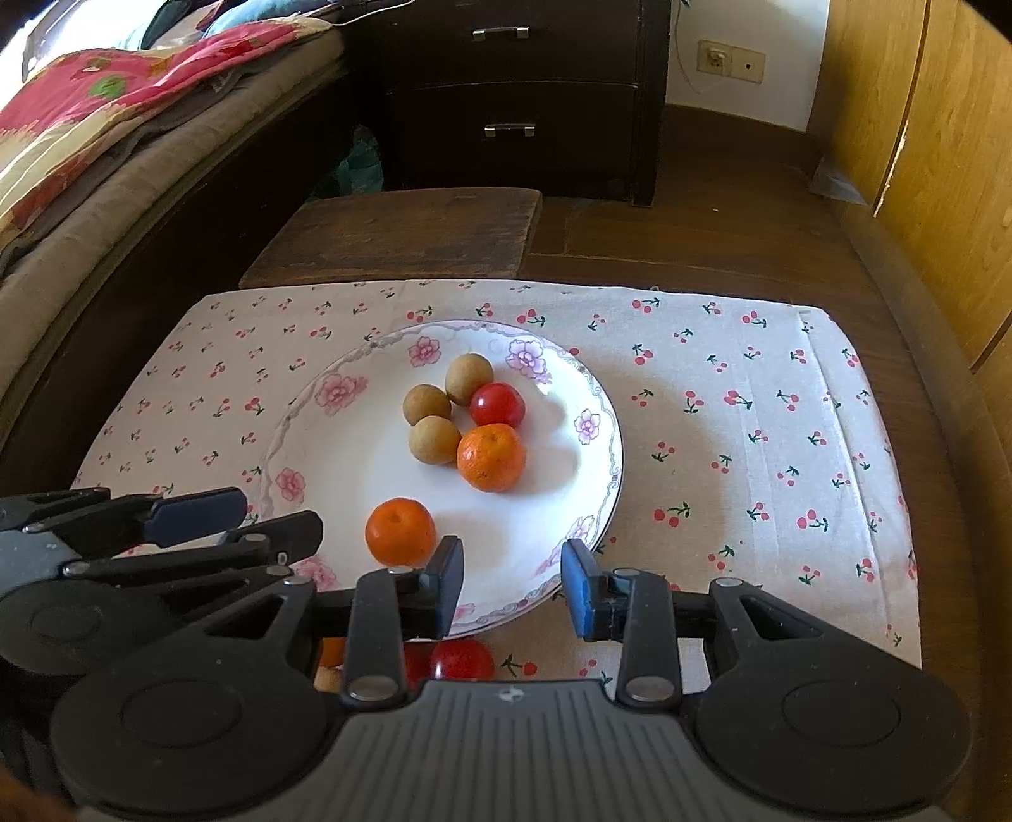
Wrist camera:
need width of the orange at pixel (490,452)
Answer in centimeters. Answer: 3.3
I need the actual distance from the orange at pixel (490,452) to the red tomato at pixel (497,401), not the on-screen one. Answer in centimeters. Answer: 3.4
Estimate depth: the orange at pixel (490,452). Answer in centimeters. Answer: 22.2
